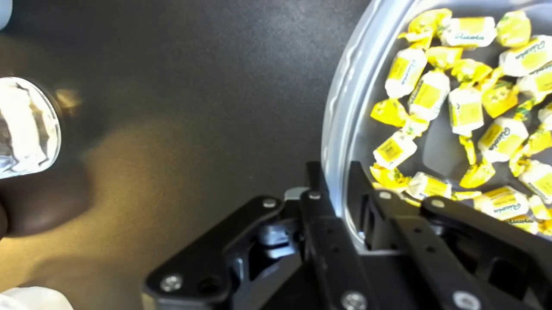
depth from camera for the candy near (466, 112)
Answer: I'd say 17.5 centimetres.
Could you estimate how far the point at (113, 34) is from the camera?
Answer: The depth is 26.6 centimetres.
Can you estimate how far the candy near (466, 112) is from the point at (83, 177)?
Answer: It comes to 33.5 centimetres.
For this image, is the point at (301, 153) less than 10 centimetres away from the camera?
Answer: No
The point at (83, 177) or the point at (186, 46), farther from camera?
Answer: The point at (83, 177) is further.
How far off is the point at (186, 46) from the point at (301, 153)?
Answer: About 12.4 centimetres.
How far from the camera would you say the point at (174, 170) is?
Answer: That's 28.1 centimetres.
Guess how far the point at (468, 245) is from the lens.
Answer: Approximately 11.4 centimetres.
